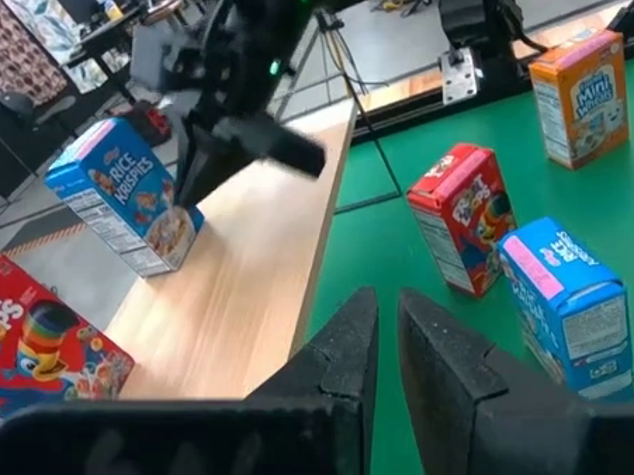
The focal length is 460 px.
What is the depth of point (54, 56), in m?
4.609
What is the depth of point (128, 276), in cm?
253.9
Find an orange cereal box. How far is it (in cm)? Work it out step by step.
Position in the image: (577, 73)
Endpoints: (574, 38), (586, 163)
Span in the image = sqrt((586 - 574)^2 + (163 - 38)^2) = 126 px
True span: about 12.9 cm
Distance from the camera = focal length * true span / span in the image = 460 * 12.9 / 126 = 47.1 cm
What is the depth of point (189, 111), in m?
0.351
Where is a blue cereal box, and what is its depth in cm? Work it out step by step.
Position in the image: (108, 177)
Endpoints: (76, 142), (186, 253)
Span in the image = sqrt((186 - 76)^2 + (253 - 142)^2) = 156 px
True span: about 12.3 cm
Distance from the camera = focal length * true span / span in the image = 460 * 12.3 / 156 = 36.3 cm
